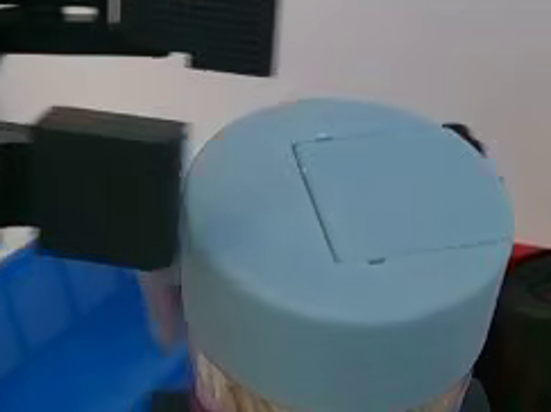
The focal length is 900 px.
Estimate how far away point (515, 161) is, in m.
0.58
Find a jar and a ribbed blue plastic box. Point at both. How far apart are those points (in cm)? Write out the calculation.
Jar: at (345, 225), depth ≈ 11.8 cm
Ribbed blue plastic box: at (3, 401), depth ≈ 53.5 cm
Gap in the image plane ≈ 23.3 cm
Depth gap = 53.5 − 11.8 = 41.7 cm
Straight-line distance = √(gap in the image plane² + depth gap²) = √(23.3² + 41.7²) = 47.8 cm
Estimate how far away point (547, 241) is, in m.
0.59
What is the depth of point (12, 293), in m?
0.55
